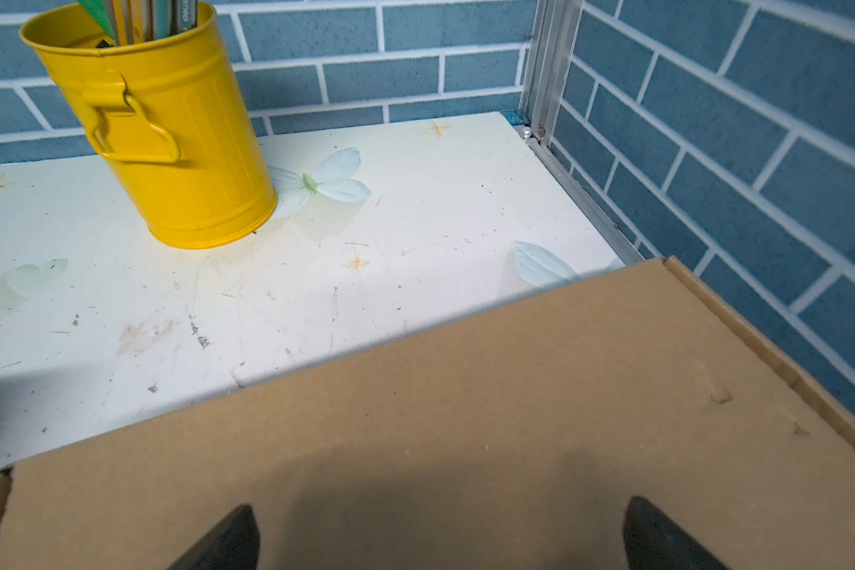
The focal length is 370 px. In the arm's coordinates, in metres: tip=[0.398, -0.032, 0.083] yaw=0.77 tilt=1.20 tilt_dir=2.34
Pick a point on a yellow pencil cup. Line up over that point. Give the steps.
Yellow pencil cup: pixel (158, 136)
Where the gripper would land: (431, 538)
Gap right in the image ≈ -0.150 m
Gap up in the image ≈ 0.177 m
Image right, in the arm's axes = (cos(yaw), sin(yaw)) = (cos(0.77), sin(0.77)) = (0.718, 0.696)
Image up, in the arm's axes = (-sin(yaw), cos(yaw)) = (-0.696, 0.718)
Move = gap right × image right + gap up × image up = -0.150 × (0.718, 0.696) + 0.177 × (-0.696, 0.718) = (-0.231, 0.023) m
Goal = tip + move = (0.398, -0.032) + (-0.231, 0.023) = (0.167, -0.009) m
Distance to move = √((-0.231)² + 0.023²) = 0.232 m
Lined up before the move (within 0.02 m)? 0.232 ≥ 0.02, so no
